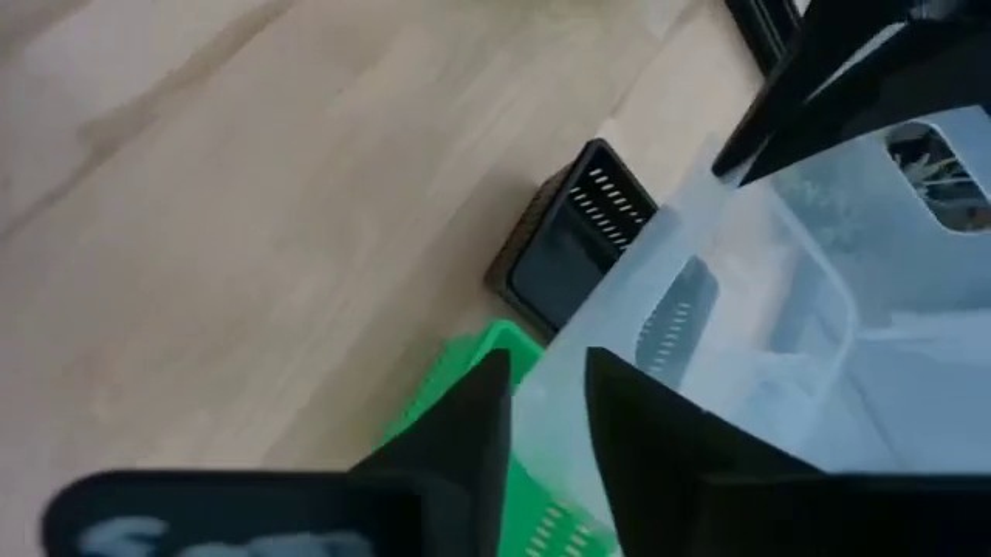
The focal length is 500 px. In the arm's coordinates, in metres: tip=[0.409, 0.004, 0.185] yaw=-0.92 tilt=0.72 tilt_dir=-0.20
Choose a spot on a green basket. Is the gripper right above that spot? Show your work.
Green basket: pixel (548, 528)
Spot straight below the gripper: (323, 342)
Error right in the picture ≈ 0.141 m
Error up in the picture ≈ -0.120 m
Picture right, in the arm's axes = (cos(yaw), sin(yaw)) = (cos(-0.92), sin(-0.92)) = (0.606, -0.796)
Picture up, in the arm's axes = (-sin(yaw), cos(yaw)) = (0.796, 0.606)
Move = error right · picture right + error up · picture up = 0.141 · (0.606, -0.796) + (-0.120) · (0.796, 0.606) = (-0.010, -0.185) m
New position = tip + move = (0.409, 0.004) + (-0.010, -0.185) = (0.399, -0.181) m
Length of the move = √((-0.010)² + (-0.185)²) = 0.185 m
Lined up (within 0.02 m)? 0.185 ≥ 0.02, so no
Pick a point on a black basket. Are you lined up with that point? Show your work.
Black basket: pixel (590, 211)
Spot straight below the gripper: (323, 342)
Error right in the picture ≈ 0.172 m
Error up in the picture ≈ 0.089 m
Picture right, in the arm's axes = (cos(yaw), sin(yaw)) = (cos(-0.92), sin(-0.92)) = (0.606, -0.796)
Picture up, in the arm's axes = (-sin(yaw), cos(yaw)) = (0.796, 0.606)
Move = error right · picture right + error up · picture up = 0.172 · (0.606, -0.796) + 0.089 · (0.796, 0.606) = (0.175, -0.083) m
New position = tip + move = (0.409, 0.004) + (0.175, -0.083) = (0.584, -0.079) m
Length of the move = √(0.175² + (-0.083)²) = 0.194 m
Lined up (within 0.02 m)? 0.194 ≥ 0.02, so no
